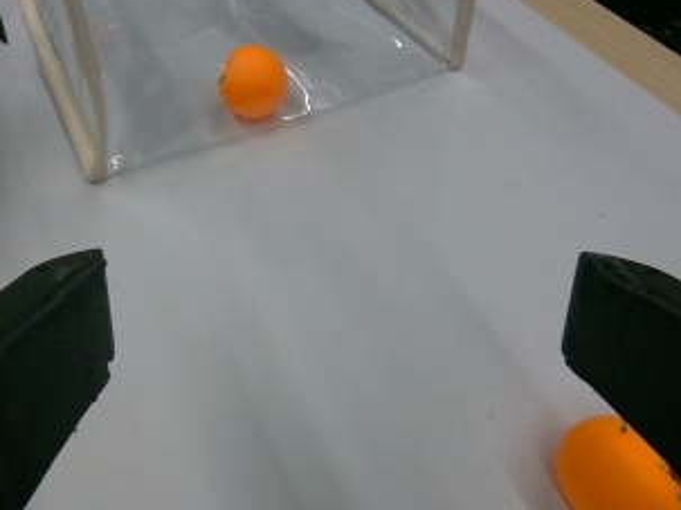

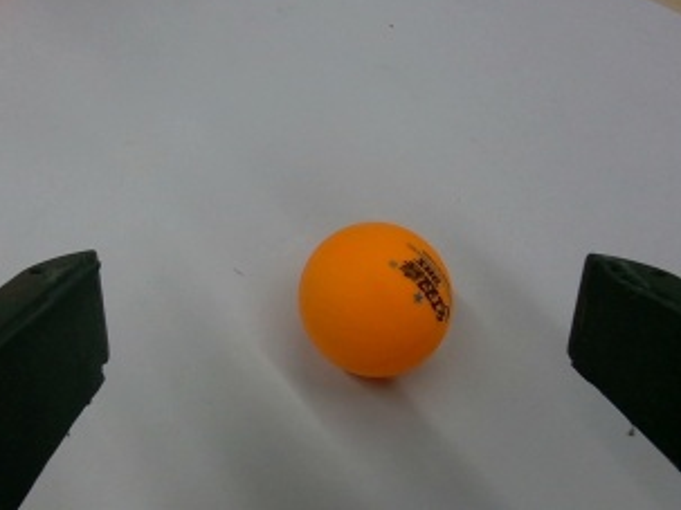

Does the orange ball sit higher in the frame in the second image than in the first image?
no
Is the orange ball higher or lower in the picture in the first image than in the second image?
higher
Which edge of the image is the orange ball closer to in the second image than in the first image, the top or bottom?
bottom
